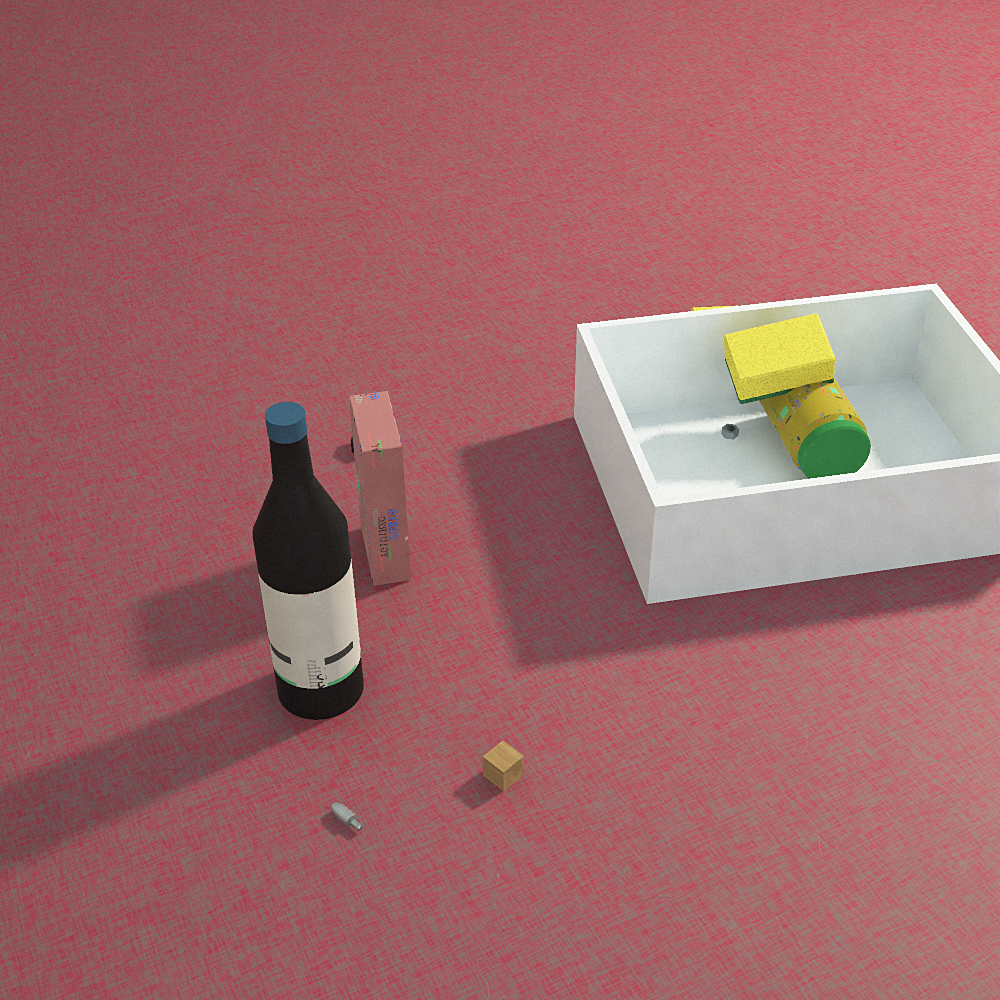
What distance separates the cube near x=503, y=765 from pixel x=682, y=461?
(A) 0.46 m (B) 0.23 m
A
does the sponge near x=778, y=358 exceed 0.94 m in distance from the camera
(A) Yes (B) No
A
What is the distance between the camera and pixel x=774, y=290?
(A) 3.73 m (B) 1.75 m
B
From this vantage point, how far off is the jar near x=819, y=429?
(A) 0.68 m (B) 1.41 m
B
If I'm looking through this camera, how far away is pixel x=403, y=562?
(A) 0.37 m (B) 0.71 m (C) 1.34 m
C
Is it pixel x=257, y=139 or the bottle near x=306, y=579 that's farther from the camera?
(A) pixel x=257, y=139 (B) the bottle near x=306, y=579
A
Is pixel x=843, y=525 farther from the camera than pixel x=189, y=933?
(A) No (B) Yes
B
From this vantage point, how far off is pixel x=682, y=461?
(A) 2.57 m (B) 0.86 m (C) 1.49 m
C
